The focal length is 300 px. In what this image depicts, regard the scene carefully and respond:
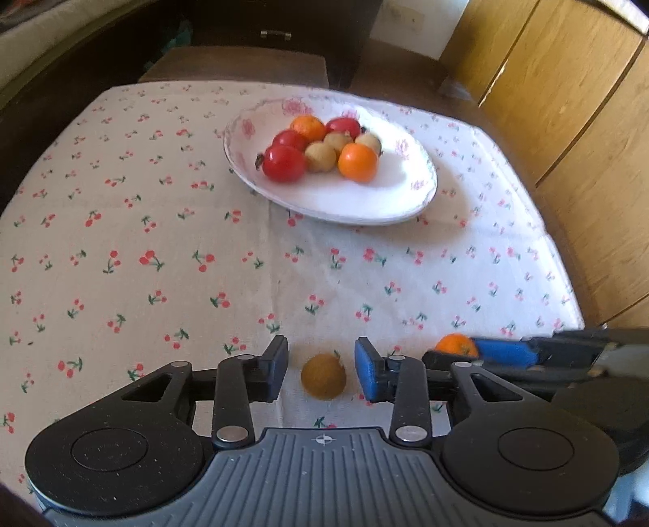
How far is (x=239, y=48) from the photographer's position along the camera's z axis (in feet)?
1.29

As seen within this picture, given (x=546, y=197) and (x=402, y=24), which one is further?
(x=402, y=24)

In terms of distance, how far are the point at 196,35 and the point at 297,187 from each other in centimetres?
82.7

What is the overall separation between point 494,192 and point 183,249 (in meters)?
0.33

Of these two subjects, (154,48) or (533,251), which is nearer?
(533,251)

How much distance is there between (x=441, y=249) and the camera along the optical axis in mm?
245

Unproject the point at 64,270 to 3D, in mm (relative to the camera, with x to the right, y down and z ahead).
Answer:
(-180, -3, 154)

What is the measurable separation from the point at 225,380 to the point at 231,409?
1.6 cm

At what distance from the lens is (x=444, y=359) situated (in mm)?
164

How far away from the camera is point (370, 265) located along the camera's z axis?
0.720 ft

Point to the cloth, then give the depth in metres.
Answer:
(162, 243), 0.187 metres

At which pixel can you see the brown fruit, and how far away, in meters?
(323, 376), 0.153 meters

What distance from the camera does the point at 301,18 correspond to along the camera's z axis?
0.64 metres

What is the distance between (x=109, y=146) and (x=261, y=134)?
0.504ft

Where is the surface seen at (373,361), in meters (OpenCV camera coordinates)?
(0.019, 0.033, 0.111)

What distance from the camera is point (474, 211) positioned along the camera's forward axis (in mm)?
283

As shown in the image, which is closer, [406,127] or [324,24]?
[406,127]

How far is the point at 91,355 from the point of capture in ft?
0.45

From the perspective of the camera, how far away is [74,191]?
0.607 feet
